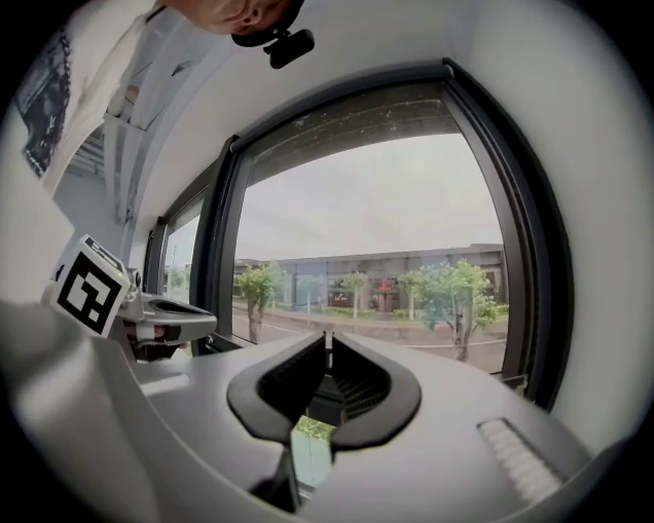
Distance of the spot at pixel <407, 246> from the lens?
0.291 m.

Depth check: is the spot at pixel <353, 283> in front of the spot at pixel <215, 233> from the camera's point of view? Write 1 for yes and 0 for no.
1

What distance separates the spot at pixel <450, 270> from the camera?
0.250 m.

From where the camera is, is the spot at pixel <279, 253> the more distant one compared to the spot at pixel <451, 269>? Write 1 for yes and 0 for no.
1

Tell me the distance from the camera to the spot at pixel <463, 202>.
0.244 m.

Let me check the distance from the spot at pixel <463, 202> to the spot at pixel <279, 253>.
0.462 m.

